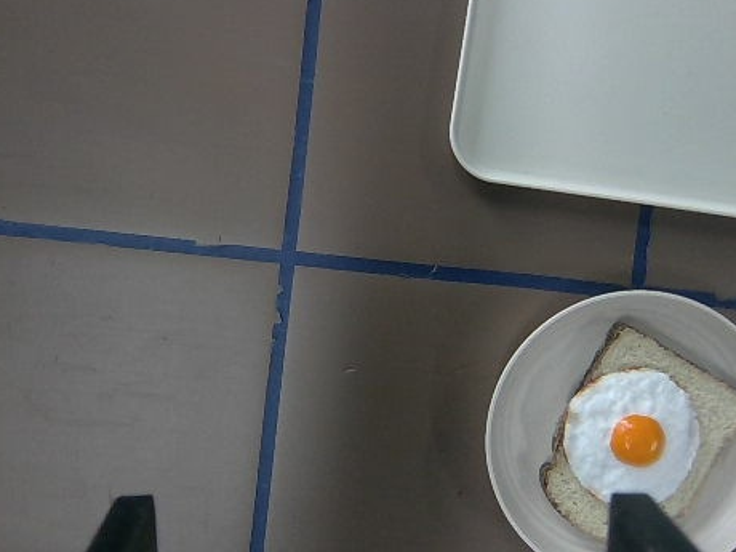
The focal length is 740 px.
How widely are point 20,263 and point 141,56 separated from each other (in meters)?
0.164

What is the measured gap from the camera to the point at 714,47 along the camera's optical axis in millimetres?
512

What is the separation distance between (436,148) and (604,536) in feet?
0.938

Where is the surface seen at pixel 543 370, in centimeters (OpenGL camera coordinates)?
(11.9, -6.4, -51.8)

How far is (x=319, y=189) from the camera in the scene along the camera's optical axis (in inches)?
19.87

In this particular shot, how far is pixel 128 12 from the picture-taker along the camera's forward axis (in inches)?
19.16

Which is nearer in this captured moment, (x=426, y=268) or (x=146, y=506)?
(x=146, y=506)

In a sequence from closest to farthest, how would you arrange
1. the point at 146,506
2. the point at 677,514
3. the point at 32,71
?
the point at 146,506 → the point at 32,71 → the point at 677,514

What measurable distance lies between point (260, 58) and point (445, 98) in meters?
0.129

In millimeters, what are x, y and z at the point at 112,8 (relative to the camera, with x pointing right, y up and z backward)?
(-172, 181, -486)

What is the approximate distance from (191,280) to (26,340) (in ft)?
0.398

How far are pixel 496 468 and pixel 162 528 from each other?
23.4cm

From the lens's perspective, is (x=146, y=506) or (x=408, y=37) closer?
(x=146, y=506)

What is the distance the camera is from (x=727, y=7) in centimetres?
51.0

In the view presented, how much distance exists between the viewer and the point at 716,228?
52.4 cm

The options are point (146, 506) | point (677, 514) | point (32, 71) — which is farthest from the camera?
point (677, 514)

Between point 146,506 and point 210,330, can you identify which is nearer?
point 146,506

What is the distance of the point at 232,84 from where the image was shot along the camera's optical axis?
19.49 inches

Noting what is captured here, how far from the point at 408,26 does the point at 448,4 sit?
0.031 meters

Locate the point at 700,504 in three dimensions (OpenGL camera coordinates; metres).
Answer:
(0.227, -0.156, -0.530)

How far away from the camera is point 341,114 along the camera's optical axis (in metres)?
0.501

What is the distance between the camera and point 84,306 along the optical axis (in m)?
0.501

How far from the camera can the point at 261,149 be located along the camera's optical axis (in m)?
0.500
